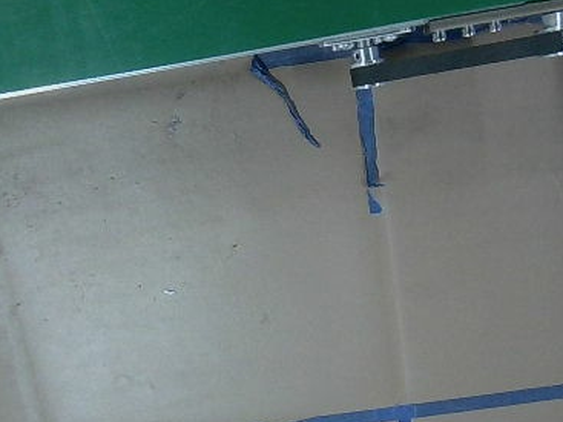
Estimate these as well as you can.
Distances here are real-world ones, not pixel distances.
Operator: Next, the distance between point (352, 40) and point (327, 14).
Robot: 1.8 cm
Operator: Say which is nearer to the lens: point (477, 412) or point (327, 14).
A: point (477, 412)
B: point (327, 14)
Robot: B
Operator: For this image, is the camera closer to point (83, 34) or not, when compared with point (339, 301)?
A: No
B: Yes
Robot: B
Operator: Is point (361, 352) at less than 20 cm from the camera?
A: No
B: Yes
Robot: A
Operator: which is deeper point (103, 171) or point (352, 40)
A: point (103, 171)
B: point (352, 40)
Robot: A
Operator: I'd like to know the distance between point (103, 171) and point (477, 412).
A: 29.1 cm
B: 56.6 cm
C: 15.0 cm
Robot: A
